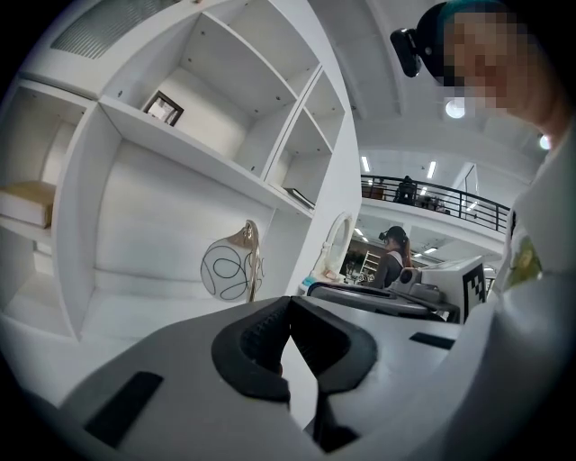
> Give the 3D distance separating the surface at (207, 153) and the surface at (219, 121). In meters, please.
0.317 m
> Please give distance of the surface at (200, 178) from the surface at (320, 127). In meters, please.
0.664 m
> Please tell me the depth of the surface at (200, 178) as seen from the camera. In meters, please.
0.419 m
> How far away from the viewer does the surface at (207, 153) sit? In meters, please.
0.230 m
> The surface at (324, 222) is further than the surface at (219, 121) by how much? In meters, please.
0.778 m
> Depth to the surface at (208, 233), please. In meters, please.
0.494 m
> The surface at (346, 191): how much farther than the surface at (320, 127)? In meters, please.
0.791 m
